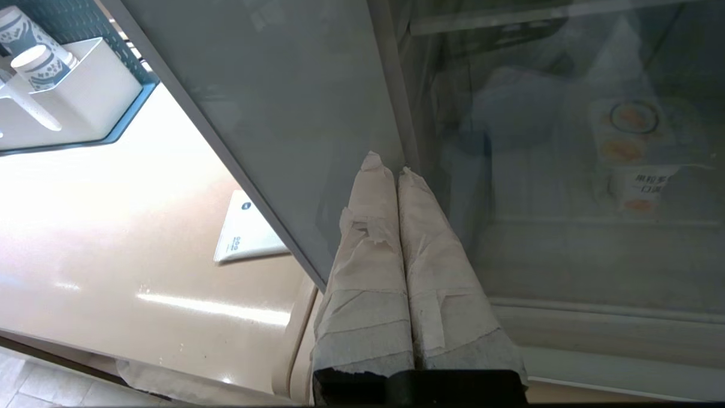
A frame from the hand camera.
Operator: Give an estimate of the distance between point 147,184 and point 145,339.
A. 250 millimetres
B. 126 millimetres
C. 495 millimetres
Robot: A
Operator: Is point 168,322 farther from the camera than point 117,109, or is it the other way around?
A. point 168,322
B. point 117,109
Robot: B
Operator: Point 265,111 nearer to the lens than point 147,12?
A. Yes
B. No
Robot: B
